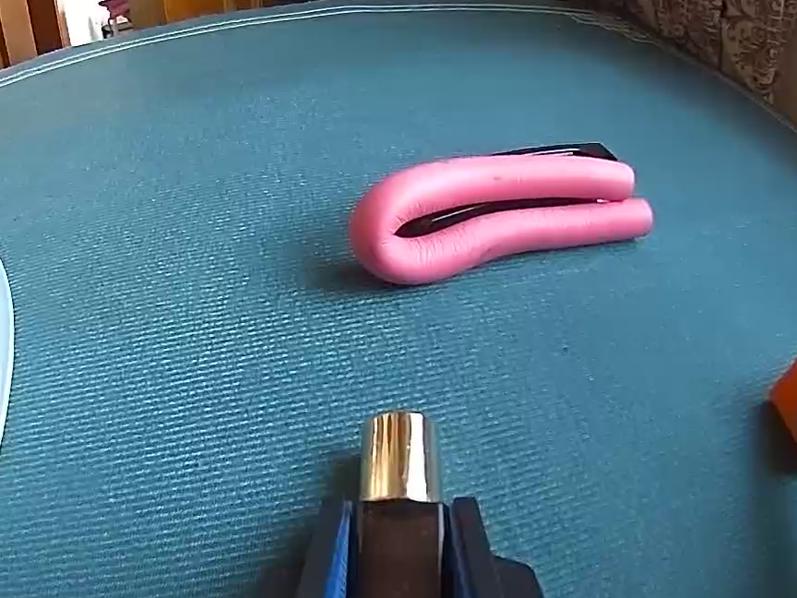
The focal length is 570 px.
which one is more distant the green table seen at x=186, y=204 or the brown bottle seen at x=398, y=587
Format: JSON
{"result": "green table"}
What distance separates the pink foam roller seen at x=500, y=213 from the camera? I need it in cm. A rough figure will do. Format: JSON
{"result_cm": 18}
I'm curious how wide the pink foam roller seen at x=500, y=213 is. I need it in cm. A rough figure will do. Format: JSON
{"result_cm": 3}
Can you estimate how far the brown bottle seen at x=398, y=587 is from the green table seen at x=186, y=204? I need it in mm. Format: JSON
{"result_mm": 170}
